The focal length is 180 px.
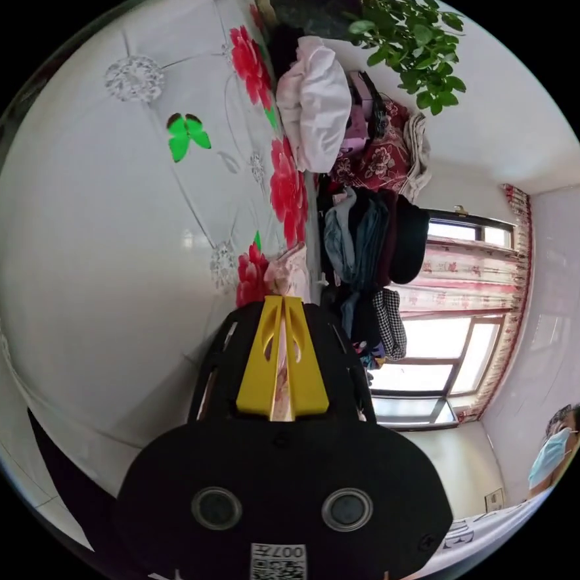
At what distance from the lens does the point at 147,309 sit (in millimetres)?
69

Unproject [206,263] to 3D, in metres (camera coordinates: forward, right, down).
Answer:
(0.106, -0.051, -0.016)

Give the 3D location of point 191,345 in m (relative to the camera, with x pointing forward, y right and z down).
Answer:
(0.094, -0.056, 0.032)

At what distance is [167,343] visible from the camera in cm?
7.9

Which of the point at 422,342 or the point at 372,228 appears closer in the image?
the point at 372,228

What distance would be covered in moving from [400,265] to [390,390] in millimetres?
2206

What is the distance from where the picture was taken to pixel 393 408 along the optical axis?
192.7 cm

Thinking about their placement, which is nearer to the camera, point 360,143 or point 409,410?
point 360,143

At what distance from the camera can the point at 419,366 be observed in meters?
1.85

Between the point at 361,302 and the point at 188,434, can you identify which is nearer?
the point at 188,434

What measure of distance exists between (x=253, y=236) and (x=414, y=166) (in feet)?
3.28

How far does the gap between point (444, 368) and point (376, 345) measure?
2144mm

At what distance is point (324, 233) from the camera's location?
0.56 m

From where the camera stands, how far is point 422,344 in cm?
178.7

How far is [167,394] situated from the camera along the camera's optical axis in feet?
0.24

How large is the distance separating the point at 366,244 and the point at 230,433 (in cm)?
58.9

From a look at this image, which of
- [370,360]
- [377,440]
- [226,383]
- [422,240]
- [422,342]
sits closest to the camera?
[377,440]

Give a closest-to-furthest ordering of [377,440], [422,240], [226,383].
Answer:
[377,440] < [226,383] < [422,240]

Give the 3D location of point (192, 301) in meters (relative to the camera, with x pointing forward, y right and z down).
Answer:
(0.095, -0.055, 0.006)

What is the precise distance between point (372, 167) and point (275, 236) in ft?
2.64

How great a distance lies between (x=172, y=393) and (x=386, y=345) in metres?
0.70

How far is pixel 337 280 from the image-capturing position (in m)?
0.70

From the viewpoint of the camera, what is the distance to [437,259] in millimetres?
1401
